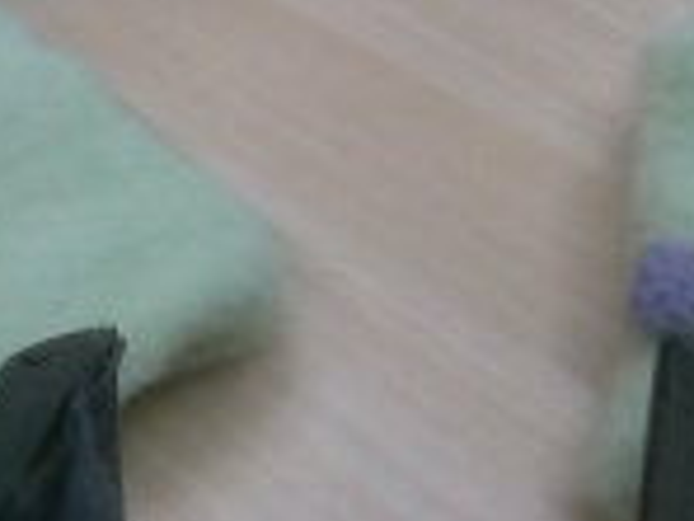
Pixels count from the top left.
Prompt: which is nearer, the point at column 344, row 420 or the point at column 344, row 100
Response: point at column 344, row 420

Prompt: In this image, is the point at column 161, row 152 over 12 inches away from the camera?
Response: no

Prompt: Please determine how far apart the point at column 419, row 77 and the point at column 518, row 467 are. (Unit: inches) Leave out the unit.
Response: 3.7

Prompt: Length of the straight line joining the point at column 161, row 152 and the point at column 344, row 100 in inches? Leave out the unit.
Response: 2.0

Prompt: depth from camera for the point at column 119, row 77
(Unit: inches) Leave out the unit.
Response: 8.9

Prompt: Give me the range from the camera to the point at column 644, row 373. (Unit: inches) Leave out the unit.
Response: 6.6

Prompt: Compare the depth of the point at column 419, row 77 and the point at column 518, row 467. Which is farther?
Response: point at column 419, row 77

